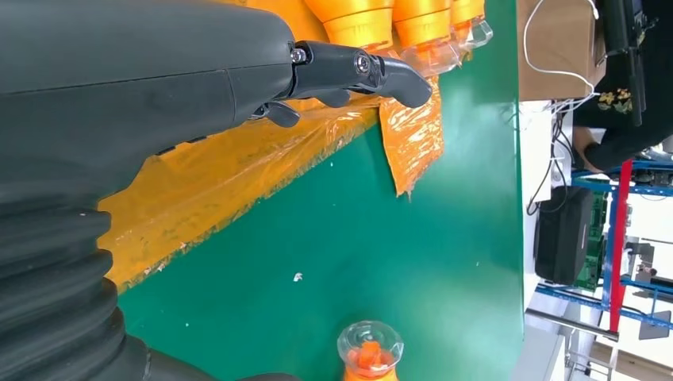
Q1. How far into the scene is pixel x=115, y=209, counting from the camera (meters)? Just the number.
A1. 0.209

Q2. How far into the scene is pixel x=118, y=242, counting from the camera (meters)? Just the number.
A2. 0.212

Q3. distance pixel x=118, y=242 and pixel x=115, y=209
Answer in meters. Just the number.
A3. 0.020

